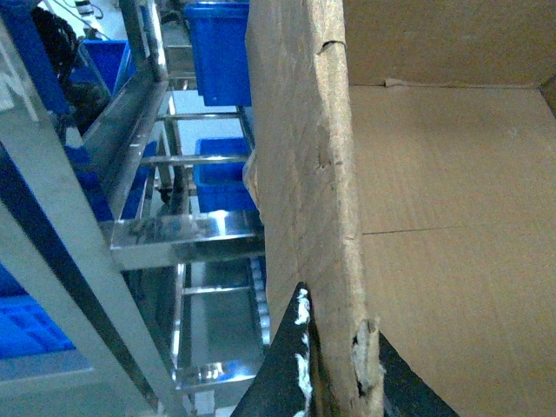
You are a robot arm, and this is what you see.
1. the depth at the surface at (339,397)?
75 mm
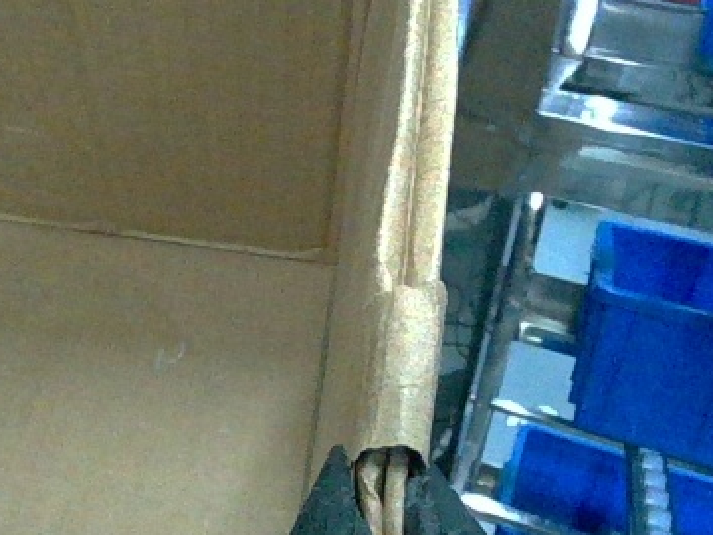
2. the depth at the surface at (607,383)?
907 mm
